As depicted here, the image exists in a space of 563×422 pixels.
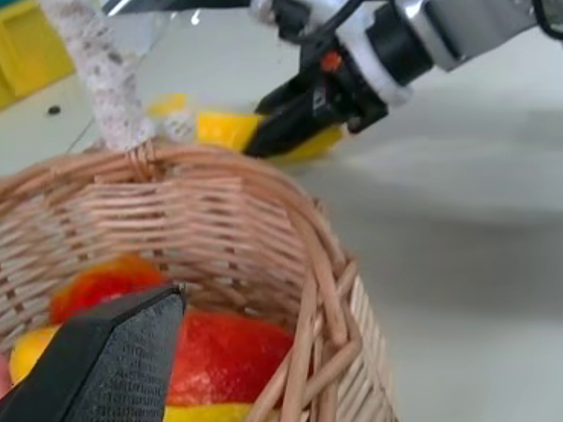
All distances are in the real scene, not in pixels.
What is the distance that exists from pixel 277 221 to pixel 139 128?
0.228ft

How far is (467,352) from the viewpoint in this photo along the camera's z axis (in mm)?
271

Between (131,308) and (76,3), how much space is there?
0.553ft

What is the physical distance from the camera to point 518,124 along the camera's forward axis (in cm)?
43.1

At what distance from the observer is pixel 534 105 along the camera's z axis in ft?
1.480

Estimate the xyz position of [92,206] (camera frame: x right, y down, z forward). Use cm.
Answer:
(-8.2, -0.2, 27.2)

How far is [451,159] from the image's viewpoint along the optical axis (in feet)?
1.322

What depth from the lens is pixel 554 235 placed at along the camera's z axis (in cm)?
32.9

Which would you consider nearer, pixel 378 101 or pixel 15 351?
pixel 15 351

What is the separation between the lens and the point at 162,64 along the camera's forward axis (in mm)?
613

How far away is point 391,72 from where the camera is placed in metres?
0.357

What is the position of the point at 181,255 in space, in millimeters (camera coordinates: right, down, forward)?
(-46, 21, 283)

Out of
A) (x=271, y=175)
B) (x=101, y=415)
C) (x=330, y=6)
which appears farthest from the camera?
(x=330, y=6)

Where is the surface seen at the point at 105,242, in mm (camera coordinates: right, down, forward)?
(-80, 15, 284)

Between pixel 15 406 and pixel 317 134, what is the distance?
344 mm

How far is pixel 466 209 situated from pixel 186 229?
176 millimetres

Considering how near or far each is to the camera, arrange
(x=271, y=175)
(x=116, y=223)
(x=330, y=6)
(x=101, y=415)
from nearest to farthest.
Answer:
(x=101, y=415)
(x=271, y=175)
(x=116, y=223)
(x=330, y=6)

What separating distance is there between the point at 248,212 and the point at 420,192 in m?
0.166

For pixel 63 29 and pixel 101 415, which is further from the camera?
pixel 63 29

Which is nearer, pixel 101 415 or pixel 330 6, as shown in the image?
pixel 101 415

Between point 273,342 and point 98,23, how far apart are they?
132mm

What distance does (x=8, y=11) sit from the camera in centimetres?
55.6

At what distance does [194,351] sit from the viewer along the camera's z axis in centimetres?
21.6
